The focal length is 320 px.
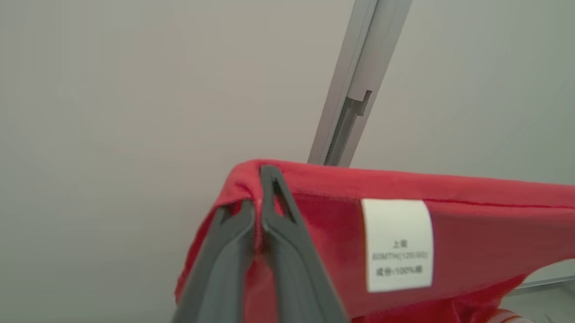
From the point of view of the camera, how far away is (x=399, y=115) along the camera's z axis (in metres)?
0.470

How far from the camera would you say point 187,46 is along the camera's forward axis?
31.7 centimetres

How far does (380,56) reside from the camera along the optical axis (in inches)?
16.08

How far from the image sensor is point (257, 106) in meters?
0.381

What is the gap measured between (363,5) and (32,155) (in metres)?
0.407

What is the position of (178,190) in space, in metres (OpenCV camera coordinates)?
(-0.140, 0.037, 0.400)

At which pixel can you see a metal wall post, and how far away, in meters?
(368, 48), 0.397 meters

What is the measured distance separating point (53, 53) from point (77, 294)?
0.339 metres

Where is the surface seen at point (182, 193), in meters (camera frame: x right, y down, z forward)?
(-0.137, 0.042, 0.404)

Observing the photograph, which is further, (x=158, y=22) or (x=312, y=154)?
(x=312, y=154)

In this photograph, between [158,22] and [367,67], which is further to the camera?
[367,67]

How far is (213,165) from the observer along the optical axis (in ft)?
1.315

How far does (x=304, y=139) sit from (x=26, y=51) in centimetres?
32.1

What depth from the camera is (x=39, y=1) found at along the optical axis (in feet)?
0.832

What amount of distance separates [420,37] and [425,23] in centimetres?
1.7

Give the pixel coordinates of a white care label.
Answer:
(398,244)

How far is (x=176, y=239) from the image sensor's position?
43.9 cm

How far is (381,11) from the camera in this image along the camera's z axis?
1.244 feet

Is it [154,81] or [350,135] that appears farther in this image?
[350,135]
